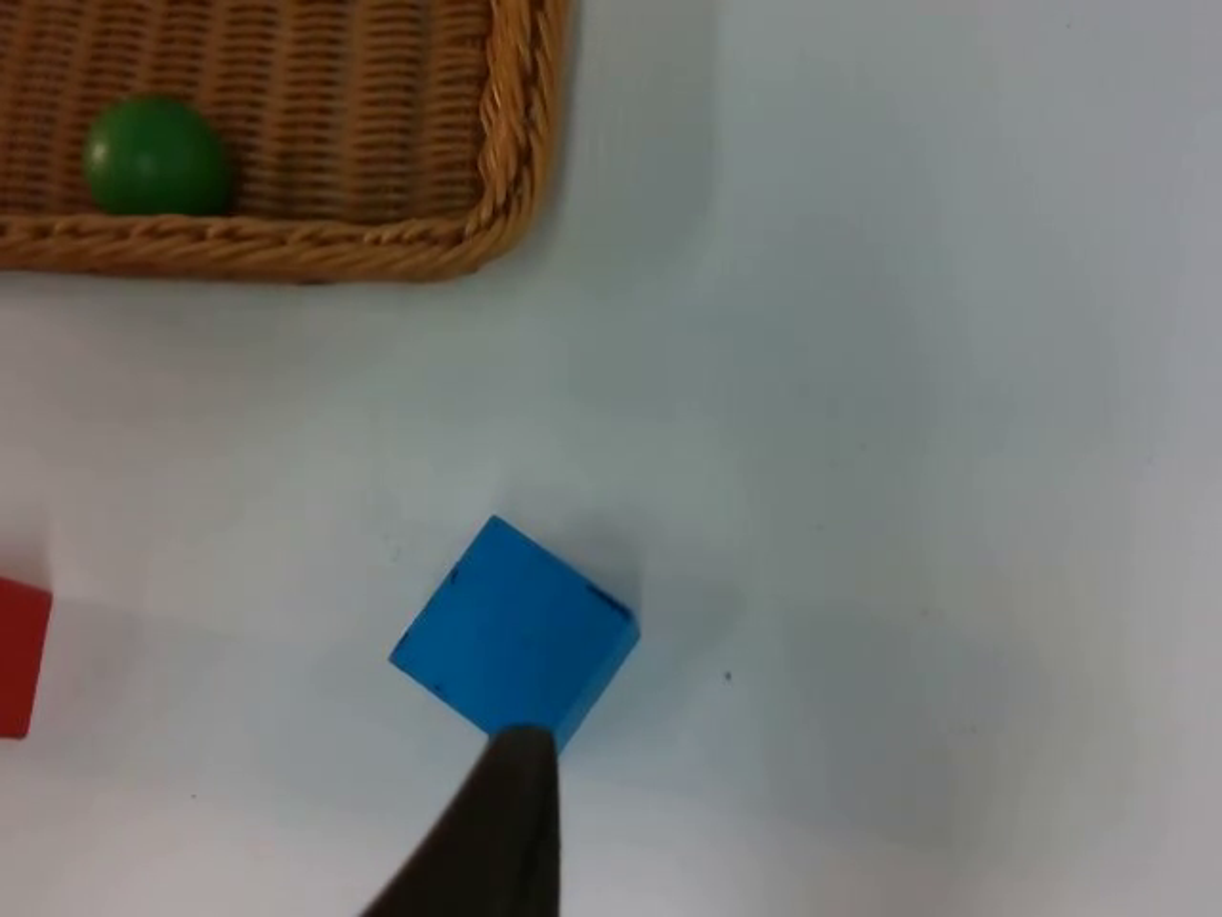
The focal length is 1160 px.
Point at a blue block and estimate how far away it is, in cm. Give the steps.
Pixel: (516, 640)
Edge pixels: (466, 715), (572, 568)
Apparent size = √((572 - 466)² + (715 - 568)²) = 181 px
True size ≈ 5.0 cm
Depth = focal length × true size / apparent size = 1160 × 5.0 / 181 = 32.0 cm
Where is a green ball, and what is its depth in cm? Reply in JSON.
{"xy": [155, 157], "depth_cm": 36.4}
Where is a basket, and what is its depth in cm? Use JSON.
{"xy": [388, 125], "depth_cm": 40.0}
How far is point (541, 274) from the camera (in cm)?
40.0
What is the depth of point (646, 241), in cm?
40.1
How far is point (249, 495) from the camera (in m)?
0.387
